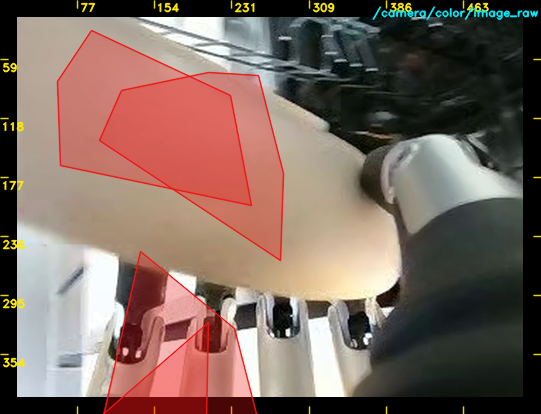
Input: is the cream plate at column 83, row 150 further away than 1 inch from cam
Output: Yes.
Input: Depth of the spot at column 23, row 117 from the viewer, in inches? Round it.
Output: About 3 inches.
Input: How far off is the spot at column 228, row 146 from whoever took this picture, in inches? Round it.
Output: About 3 inches.
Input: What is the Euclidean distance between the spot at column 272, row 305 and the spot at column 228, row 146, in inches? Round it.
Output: About 2 inches.
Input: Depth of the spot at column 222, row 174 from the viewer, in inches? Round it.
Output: About 4 inches.
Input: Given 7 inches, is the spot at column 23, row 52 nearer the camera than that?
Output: Yes.
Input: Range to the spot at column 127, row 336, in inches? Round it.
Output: About 4 inches.
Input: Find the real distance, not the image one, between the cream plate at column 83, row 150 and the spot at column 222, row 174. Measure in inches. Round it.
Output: About 1 inch.
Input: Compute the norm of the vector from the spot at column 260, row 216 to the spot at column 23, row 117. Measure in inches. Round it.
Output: About 2 inches.
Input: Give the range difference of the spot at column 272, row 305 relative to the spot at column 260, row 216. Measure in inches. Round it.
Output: About 1 inch.
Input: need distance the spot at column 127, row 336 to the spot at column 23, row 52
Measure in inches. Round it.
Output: About 3 inches.
